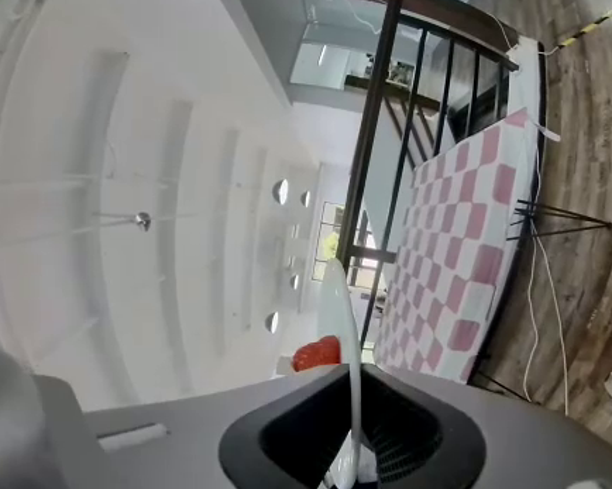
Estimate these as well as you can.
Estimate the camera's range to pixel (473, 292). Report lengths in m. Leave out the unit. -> 0.431
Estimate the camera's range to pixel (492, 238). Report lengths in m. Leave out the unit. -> 0.396
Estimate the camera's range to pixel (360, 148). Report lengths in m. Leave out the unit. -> 1.119
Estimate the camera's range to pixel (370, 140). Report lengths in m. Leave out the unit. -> 1.106
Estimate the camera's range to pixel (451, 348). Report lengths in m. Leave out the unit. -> 0.464
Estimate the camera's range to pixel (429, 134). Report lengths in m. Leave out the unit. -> 2.598
